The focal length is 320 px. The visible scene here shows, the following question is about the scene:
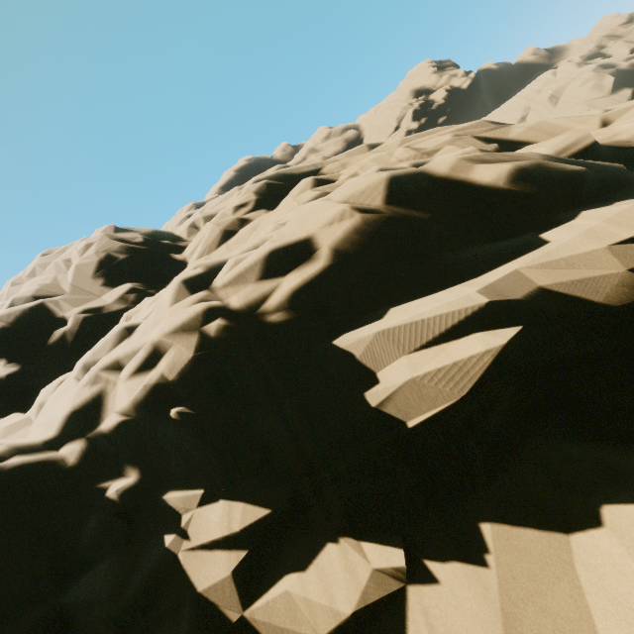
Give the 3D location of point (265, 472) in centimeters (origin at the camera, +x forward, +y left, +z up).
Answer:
(522, 84, -255)

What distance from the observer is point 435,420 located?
4.14m

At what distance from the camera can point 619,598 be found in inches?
118

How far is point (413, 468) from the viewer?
4309 millimetres

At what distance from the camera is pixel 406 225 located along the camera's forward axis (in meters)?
5.60

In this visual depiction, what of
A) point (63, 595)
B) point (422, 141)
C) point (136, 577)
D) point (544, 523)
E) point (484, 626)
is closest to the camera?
point (484, 626)

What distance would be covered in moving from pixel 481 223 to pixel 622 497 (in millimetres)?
4309

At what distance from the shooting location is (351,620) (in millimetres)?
3615

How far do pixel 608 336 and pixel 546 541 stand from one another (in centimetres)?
253

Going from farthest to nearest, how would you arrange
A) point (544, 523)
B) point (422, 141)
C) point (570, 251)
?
1. point (422, 141)
2. point (570, 251)
3. point (544, 523)

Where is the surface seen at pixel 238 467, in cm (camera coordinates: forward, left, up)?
(518, 129, -245)

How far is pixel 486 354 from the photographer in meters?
3.80

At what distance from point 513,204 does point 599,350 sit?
2837 millimetres

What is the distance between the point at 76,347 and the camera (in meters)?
10.2

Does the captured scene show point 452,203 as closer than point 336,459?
No

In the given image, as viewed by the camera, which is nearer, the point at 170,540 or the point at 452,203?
the point at 170,540

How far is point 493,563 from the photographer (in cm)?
353

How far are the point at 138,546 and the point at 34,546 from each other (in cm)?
186

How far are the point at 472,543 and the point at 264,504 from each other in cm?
277

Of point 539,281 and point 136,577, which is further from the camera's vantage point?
point 136,577

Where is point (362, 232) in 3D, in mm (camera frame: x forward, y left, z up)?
(5609, -798, 1499)

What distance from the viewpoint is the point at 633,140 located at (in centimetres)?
768

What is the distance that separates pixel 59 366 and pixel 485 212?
12706mm
